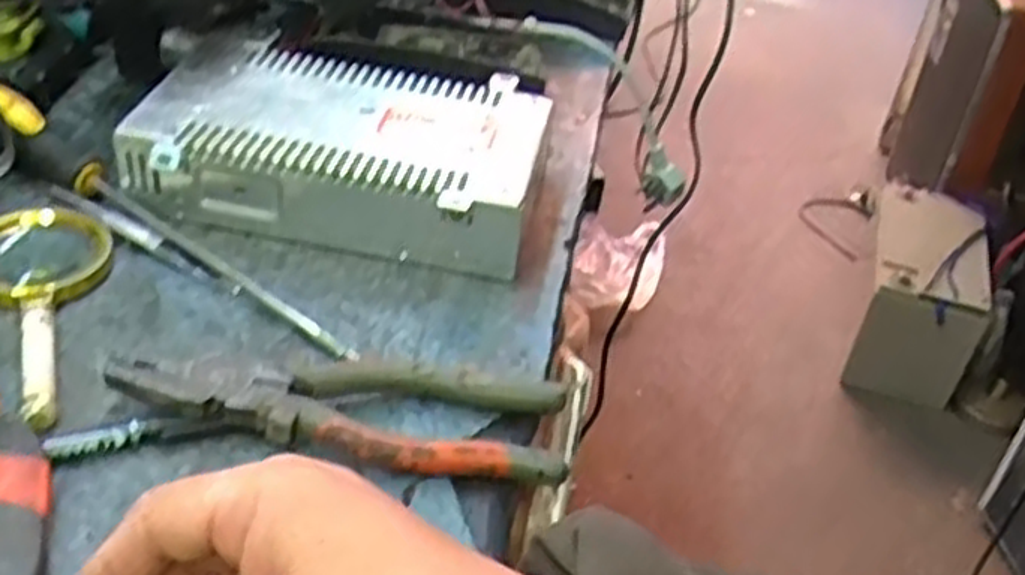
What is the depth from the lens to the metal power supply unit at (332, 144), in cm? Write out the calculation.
Edges: (116, 127), (528, 204)
Real size across the view ≈ 23.5 cm
Size in pixels = √((528 − 116)² + (204 − 127)²) = 419 px
Focal length ≈ 1030 px
Depth = focal length × real size / size in pixels = 1030 × 23.5 / 419 = 57.8 cm
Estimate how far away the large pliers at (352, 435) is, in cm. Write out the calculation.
Edges: (118, 360), (541, 483)
Real size across the view ≈ 18.9 cm
Size in pixels = √((541 − 118)² + (483 − 360)²) = 441 px
Depth = focal length × real size / size in pixels = 1030 × 18.9 / 441 = 44.1 cm
